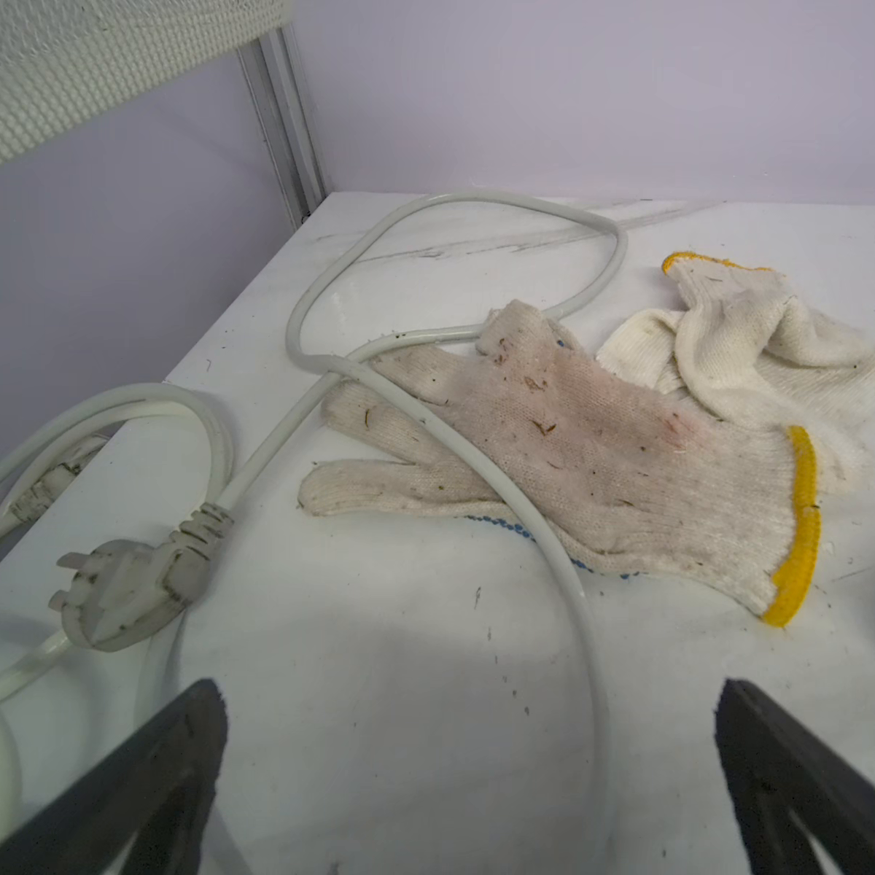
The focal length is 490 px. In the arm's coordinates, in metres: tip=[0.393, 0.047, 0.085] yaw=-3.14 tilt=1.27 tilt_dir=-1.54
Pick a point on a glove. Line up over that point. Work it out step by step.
Glove: at (666, 490)
Spot straight below the gripper: (495, 802)
Offset right in the picture ≈ 0.070 m
Offset up in the picture ≈ 0.088 m
Picture right, in the arm's axes = (cos(yaw), sin(yaw)) = (cos(-3.14), sin(-3.14)) = (-1.000, -0.002)
Picture up, in the arm's axes = (-sin(yaw), cos(yaw)) = (0.002, -1.000)
Move = offset right × picture right + offset up × picture up = 0.070 × (-1.000, -0.002) + 0.088 × (0.002, -1.000) = (-0.070, -0.088) m
Target = tip + move = (0.393, 0.047) + (-0.070, -0.088) = (0.323, -0.041) m
Length of the move = √((-0.070)² + (-0.088)²) = 0.112 m
Lined up before the move (within 0.02 m)? 0.112 ≥ 0.02, so no
